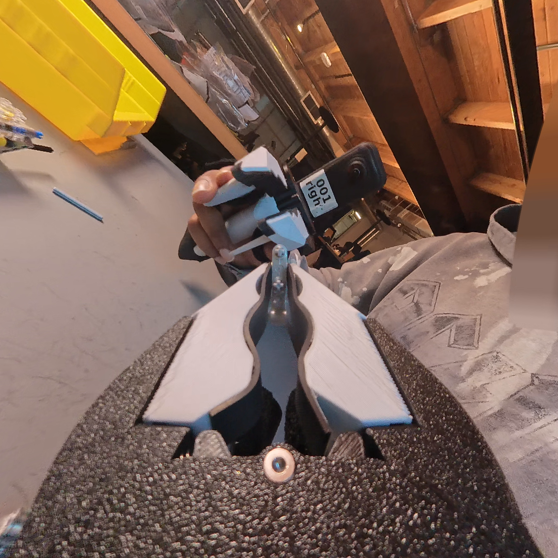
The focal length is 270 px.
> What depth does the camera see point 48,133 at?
298 mm
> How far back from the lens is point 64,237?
210 mm
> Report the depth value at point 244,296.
107 mm
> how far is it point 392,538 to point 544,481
234 mm
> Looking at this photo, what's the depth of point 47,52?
282 mm
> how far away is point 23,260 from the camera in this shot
170 mm
